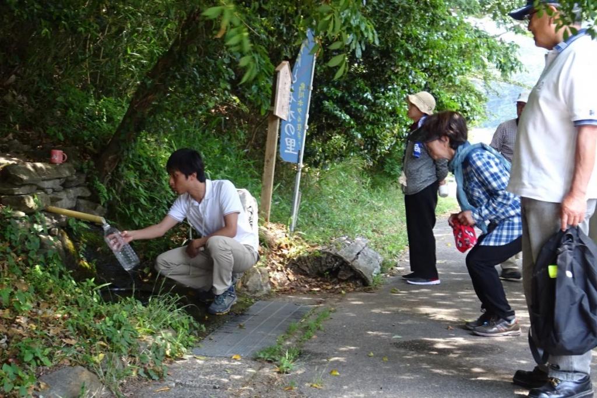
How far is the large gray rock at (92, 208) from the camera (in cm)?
681.2
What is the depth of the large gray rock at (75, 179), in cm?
670.3
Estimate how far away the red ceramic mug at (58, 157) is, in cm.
648.0
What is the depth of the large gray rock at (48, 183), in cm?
628.5
